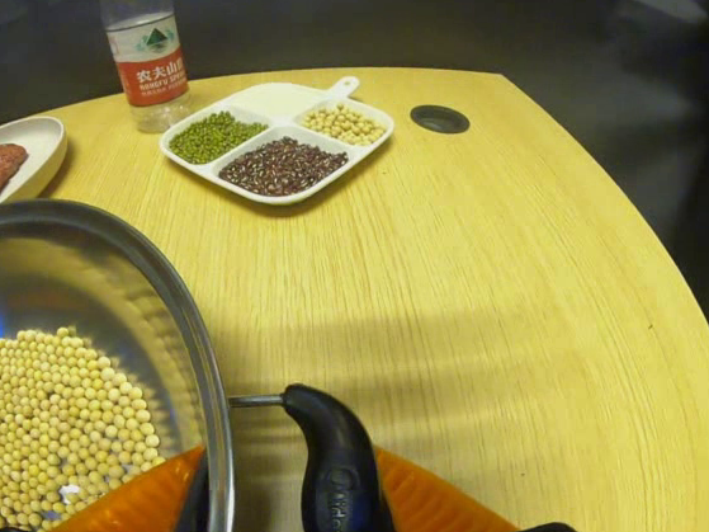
**What depth does the camera see point column 138, row 349 at? Round it. Reply in plain English.**
About 17 centimeters from the camera.

**Next, the distance between point column 444, row 232 and point column 499, row 27. Round it. Reply in plain English.**
36 centimeters

**For this image, determine the depth of point column 444, row 232. Round it. Reply in plain English.**
Around 25 centimeters.

**Let me check the distance from point column 247, row 512 to point column 138, row 349. Round it. Reply in plain English.**
Approximately 10 centimeters.

**Which one is farther, camera-wise: point column 499, row 27 or point column 46, row 230? Reply in plain English.**
Probably point column 499, row 27.

**At what distance from the camera does point column 430, row 64 appear? Round it. Reply in plain English.**
About 45 centimeters.

**Point column 247, row 512: more than 20 centimeters from the lens or not? Reply YES or NO.**
NO

**Guess how far point column 500, row 271 is from the lens. Round it. Reply in plain English.**
Its depth is about 23 centimeters.

